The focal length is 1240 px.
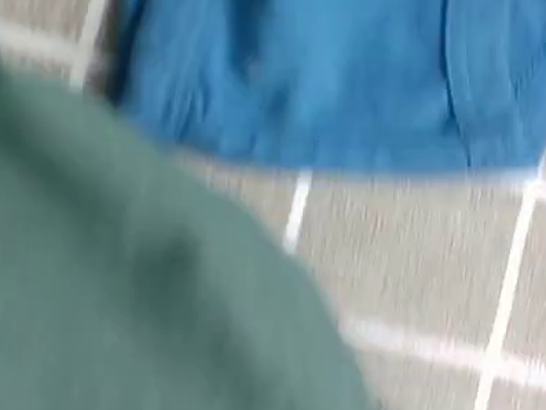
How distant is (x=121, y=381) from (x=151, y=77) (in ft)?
0.19

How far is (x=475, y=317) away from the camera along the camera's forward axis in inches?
9.79

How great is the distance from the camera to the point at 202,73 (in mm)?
231

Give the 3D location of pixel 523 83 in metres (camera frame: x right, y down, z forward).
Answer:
(0.049, -0.024, 0.242)

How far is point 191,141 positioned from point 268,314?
1.44 inches

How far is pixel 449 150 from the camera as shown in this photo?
242 millimetres

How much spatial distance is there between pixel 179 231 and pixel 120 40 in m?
0.04

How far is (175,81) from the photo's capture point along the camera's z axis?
0.750 ft

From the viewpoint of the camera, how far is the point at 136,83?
0.23 meters

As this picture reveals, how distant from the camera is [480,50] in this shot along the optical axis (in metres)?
0.24

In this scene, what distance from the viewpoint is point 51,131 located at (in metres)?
0.23

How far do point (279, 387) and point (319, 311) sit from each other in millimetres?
16

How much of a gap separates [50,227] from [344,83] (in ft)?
0.20

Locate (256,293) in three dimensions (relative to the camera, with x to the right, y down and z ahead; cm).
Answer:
(-0.3, 1.7, 23.9)

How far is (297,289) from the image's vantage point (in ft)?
0.79

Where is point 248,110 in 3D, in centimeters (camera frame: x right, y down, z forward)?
(-0.5, -1.8, 23.4)

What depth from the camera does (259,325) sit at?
23.9cm

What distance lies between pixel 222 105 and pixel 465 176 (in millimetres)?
52
